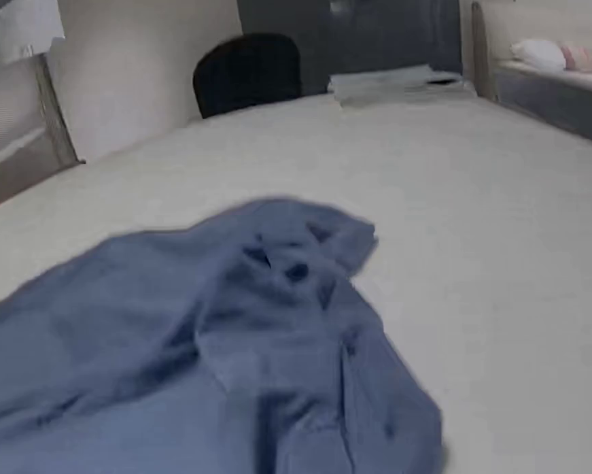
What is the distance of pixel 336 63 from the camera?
2504 millimetres

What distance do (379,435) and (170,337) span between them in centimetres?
12.6

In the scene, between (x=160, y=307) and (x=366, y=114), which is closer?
(x=160, y=307)

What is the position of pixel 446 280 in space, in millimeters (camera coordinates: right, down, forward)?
(95, 25, 234)

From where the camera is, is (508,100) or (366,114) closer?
(366,114)

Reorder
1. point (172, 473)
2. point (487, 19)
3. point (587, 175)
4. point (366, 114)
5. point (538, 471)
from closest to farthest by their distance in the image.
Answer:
point (538, 471), point (172, 473), point (587, 175), point (366, 114), point (487, 19)

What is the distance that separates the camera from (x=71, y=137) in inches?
96.17

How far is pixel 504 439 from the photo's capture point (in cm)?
12.9

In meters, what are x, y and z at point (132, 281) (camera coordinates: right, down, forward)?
(-0.119, 0.026, 0.268)

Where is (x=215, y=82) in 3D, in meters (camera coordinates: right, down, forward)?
(-0.373, -0.712, 1.700)

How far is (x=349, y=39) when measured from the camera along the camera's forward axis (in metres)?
2.435

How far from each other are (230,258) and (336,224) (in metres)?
0.086

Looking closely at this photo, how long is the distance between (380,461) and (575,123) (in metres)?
2.017

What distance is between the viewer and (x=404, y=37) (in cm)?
243.2

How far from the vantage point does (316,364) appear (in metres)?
0.170

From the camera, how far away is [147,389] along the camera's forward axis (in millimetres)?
193

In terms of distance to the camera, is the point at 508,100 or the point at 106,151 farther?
the point at 106,151

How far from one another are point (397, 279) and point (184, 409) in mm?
153

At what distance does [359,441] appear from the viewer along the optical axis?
13.7cm

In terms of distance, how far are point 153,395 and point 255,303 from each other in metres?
0.075

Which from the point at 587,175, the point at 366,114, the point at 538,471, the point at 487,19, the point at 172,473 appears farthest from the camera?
the point at 487,19

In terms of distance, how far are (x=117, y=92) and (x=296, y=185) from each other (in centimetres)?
248.7

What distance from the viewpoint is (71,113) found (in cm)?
238.7
